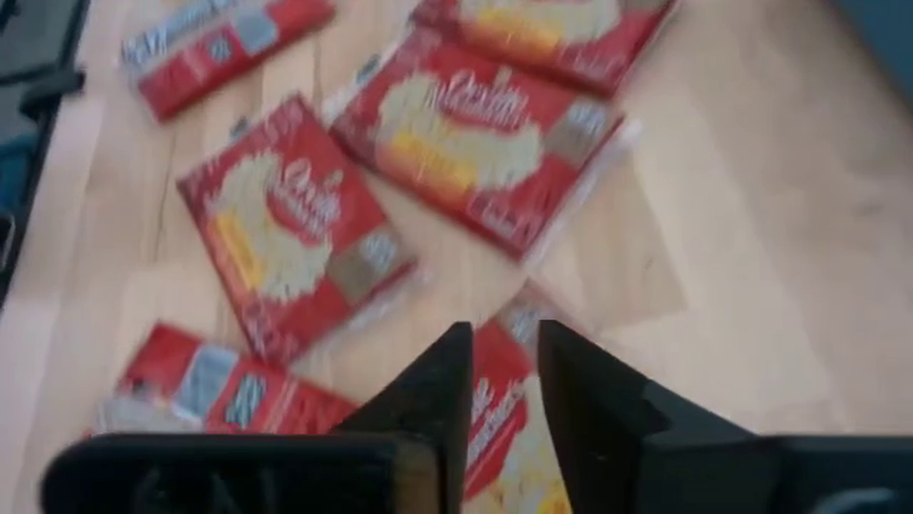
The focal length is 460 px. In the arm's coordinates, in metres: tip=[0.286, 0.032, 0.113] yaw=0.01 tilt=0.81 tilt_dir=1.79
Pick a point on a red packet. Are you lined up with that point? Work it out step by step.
Red packet: pixel (502, 414)
Going straight down, the gripper lands at: (532, 398)
Error right in the image ≈ -0.013 m
Error up in the image ≈ -0.007 m
Image right, in the arm's axes = (cos(yaw), sin(yaw)) = (cos(0.01), sin(0.01)) = (1.000, 0.010)
Image up, in the arm's axes = (-sin(yaw), cos(yaw)) = (-0.010, 1.000)
Move = error right × image right + error up × image up = -0.013 × (1.000, 0.010) + (-0.007) × (-0.010, 1.000) = (-0.013, -0.007) m
Target = tip + move = (0.286, 0.032) + (-0.013, -0.007) = (0.273, 0.025) m
Length of the move = √((-0.013)² + (-0.007)²) = 0.015 m
Lined up (within 0.02 m)? 0.015 < 0.02, so yes
